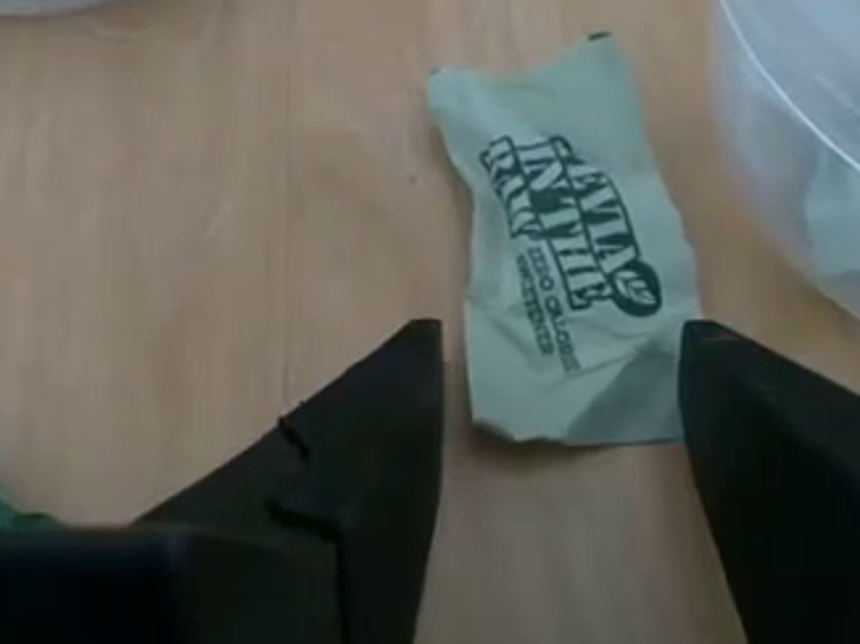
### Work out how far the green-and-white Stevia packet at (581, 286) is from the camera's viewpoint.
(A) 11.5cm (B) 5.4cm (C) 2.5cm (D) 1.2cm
A

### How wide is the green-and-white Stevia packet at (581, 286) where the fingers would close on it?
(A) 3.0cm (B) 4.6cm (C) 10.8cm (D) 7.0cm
A

